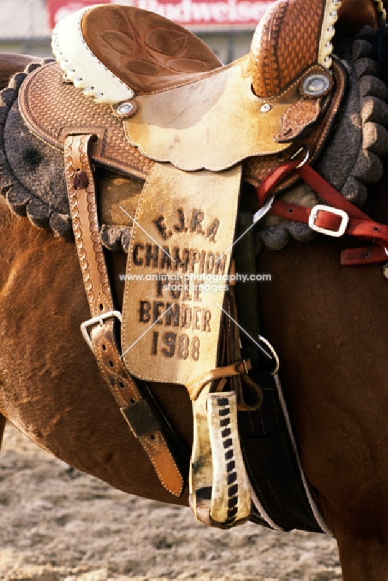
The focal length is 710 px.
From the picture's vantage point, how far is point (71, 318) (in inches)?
66.5

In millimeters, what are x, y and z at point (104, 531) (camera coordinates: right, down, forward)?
(-421, 1128, 3343)

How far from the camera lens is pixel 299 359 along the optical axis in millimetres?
1479

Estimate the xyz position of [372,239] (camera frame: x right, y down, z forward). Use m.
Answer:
(0.35, -0.10, 1.40)

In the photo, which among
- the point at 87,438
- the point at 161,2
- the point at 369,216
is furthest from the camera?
the point at 161,2

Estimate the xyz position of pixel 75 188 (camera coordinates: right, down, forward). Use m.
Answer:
(-0.28, -0.24, 1.66)

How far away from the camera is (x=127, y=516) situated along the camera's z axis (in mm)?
3495

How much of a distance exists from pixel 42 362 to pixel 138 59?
832 millimetres

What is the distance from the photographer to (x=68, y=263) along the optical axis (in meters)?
1.70

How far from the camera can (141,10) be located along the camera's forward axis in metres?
2.01

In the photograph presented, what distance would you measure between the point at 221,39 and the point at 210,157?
16849mm

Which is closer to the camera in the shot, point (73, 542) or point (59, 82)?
point (59, 82)

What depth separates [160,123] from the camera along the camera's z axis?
5.44 ft

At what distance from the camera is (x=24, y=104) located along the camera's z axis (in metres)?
1.82

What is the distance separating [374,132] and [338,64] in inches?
8.9

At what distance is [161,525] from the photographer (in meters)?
3.40

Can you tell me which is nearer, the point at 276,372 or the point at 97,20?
the point at 276,372

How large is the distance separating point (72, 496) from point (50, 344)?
222 cm

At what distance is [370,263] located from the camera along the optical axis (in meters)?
1.41

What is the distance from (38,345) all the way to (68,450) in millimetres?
289

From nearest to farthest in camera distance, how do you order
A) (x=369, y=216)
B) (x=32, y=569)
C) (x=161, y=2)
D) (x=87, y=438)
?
(x=369, y=216), (x=87, y=438), (x=32, y=569), (x=161, y=2)

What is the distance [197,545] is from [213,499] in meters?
1.81

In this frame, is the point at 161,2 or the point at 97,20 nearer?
the point at 97,20
